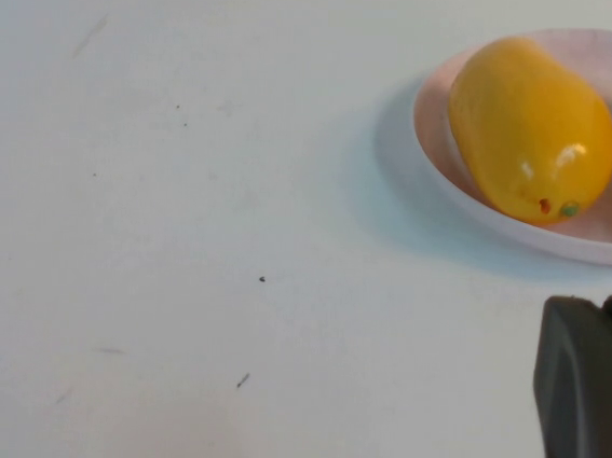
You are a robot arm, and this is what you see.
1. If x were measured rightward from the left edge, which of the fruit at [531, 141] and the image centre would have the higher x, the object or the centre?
The object
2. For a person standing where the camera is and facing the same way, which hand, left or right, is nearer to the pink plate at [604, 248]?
Right
